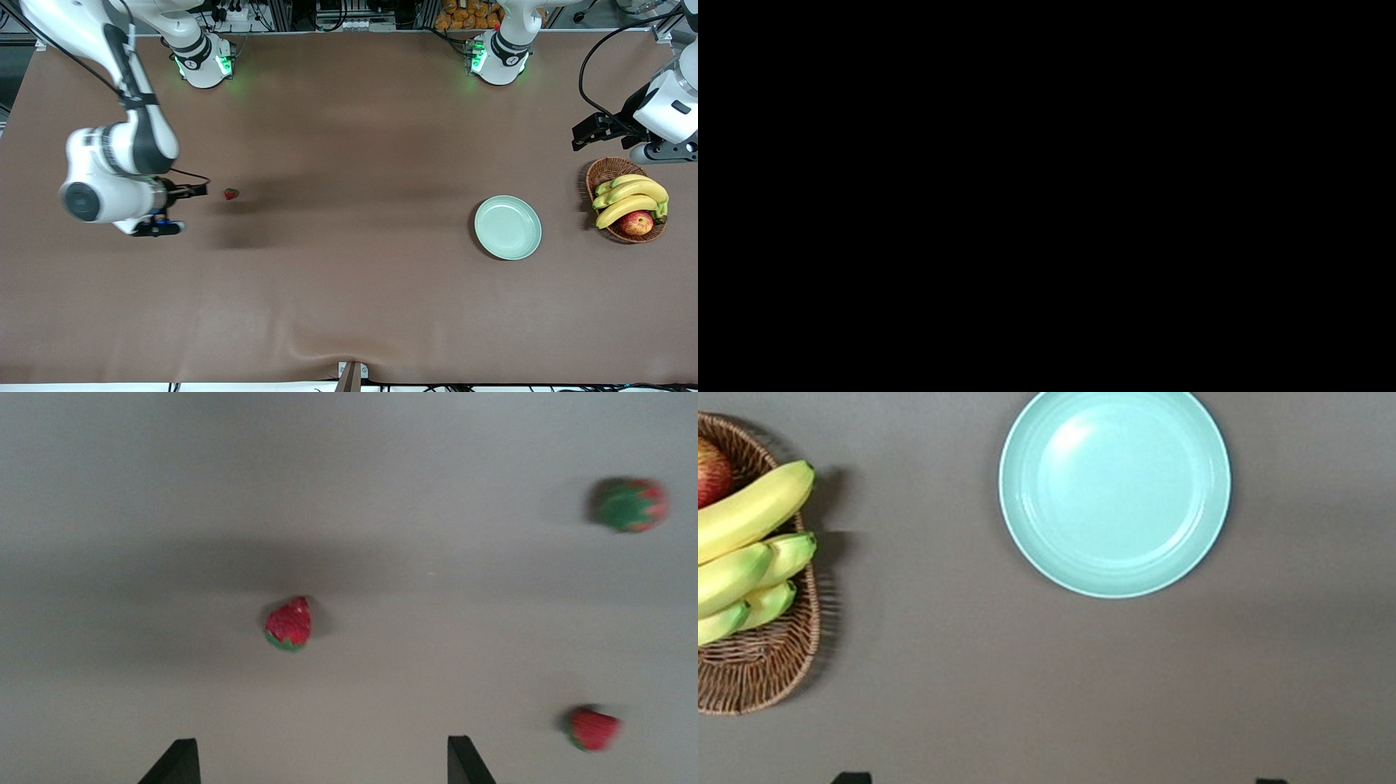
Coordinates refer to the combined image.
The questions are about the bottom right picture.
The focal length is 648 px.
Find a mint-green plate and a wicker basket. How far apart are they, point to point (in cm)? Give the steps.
Mint-green plate: pixel (1115, 482), depth ~ 57.6 cm
Wicker basket: pixel (725, 666), depth ~ 62.2 cm
Gap in the image plane ~ 41.4 cm
Depth gap = 62.2 - 57.6 = 4.6 cm
Total distance = sqrt(gap in the image plane**2 + depth gap**2) = sqrt(41.4**2 + 4.6**2) = 41.7 cm
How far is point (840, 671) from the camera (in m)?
0.628
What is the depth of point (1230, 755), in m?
0.632
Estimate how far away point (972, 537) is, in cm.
59.6
